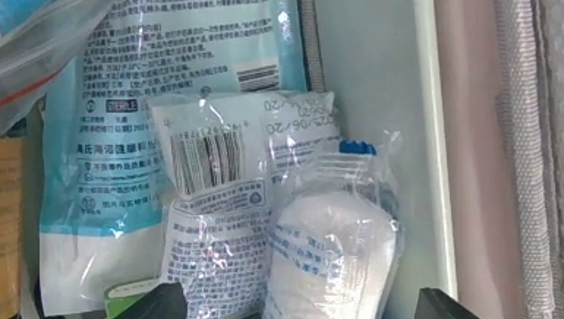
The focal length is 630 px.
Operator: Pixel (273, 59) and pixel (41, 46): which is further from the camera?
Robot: pixel (273, 59)
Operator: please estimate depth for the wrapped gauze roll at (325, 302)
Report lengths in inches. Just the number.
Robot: 7.0
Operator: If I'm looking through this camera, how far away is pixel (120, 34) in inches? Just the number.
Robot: 6.4
